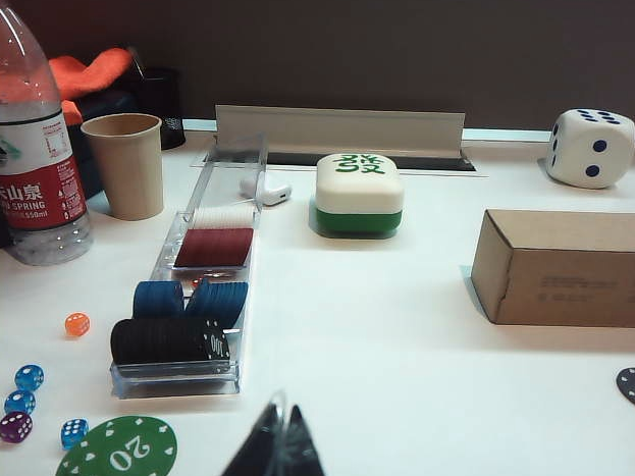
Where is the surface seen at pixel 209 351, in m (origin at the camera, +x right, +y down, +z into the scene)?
(-0.065, 0.069, 0.283)

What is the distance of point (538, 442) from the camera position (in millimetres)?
264

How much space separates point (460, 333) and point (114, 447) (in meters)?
0.240

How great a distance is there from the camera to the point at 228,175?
594 mm

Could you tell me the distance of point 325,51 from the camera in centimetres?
67.5

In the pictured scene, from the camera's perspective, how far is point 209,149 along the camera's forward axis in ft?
2.241

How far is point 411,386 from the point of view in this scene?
298 millimetres

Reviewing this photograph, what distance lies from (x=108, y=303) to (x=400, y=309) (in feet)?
0.756

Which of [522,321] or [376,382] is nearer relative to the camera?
[376,382]

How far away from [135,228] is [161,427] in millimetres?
302

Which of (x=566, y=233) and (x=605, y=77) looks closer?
(x=566, y=233)

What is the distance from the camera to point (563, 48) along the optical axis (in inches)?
25.96

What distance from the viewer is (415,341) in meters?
0.335

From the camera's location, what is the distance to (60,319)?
352mm

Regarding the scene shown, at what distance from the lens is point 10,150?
358 mm

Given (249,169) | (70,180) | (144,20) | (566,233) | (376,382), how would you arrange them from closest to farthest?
1. (376,382)
2. (566,233)
3. (70,180)
4. (249,169)
5. (144,20)

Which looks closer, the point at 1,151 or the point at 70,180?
the point at 1,151

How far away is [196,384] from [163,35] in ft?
1.833

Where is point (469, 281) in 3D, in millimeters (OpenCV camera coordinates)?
(132, 38, 400)

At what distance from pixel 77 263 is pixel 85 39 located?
1.393 feet

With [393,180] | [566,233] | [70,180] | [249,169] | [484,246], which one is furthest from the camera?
[249,169]

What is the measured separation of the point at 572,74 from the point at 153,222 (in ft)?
2.037

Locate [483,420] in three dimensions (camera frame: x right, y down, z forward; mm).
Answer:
(100, 110, 277)
